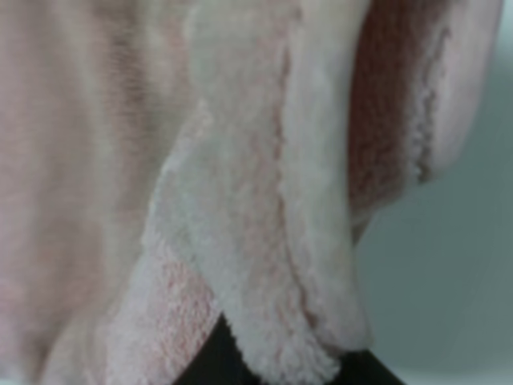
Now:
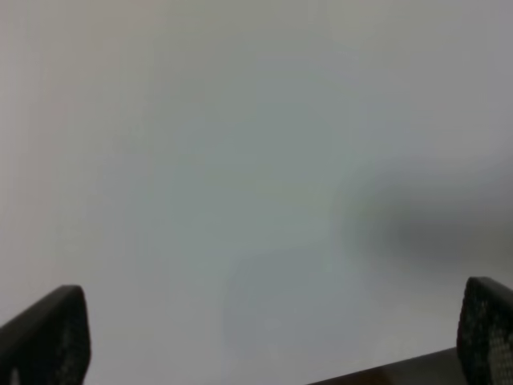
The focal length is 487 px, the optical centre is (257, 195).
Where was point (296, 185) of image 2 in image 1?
out of view
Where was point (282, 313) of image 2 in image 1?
out of view
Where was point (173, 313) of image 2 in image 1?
out of view
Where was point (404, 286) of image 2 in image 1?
out of view
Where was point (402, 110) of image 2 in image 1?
out of view
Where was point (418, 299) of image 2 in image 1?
out of view
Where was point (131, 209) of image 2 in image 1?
out of view
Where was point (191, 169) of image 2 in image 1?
out of view
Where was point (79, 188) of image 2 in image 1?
out of view
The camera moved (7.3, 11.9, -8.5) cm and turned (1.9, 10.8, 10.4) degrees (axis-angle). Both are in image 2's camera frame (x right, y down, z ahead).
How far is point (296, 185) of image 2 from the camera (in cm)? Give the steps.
In image 1: out of view, so can't triangulate
Depth by eye ≈ 32.1 cm
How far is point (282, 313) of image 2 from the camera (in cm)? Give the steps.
In image 1: out of view, so can't triangulate
Depth by eye ≈ 33.8 cm
